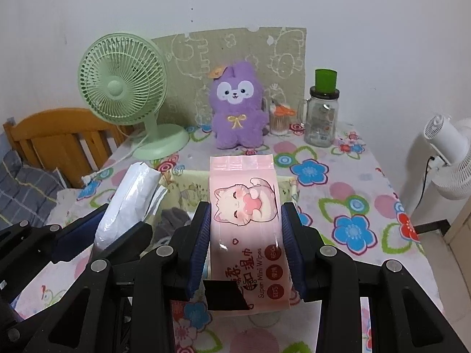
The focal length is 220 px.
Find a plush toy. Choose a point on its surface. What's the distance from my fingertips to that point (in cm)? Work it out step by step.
Where the fingertips would meet: pixel (247, 213), depth ≈ 12.9 cm
Plush toy: pixel (237, 107), depth ≈ 52.1 cm
Forward = object depth - fingertip depth = 52.1 - 12.9 = 39.2 cm
Right of the fingertips ≈ -2.1 cm
Down from the fingertips ≈ -14.2 cm
Distance = √(forward² + right² + down²) = √(39.2² + (-2.1)² + (-14.2)²) = 41.7 cm
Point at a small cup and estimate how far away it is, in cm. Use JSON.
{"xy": [279, 118], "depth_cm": 56.7}
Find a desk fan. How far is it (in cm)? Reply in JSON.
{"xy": [125, 85], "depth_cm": 38.7}
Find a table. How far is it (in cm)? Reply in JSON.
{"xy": [364, 180], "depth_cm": 42.2}
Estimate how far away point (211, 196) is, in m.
0.12
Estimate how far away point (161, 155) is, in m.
0.54
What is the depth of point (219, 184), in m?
0.12
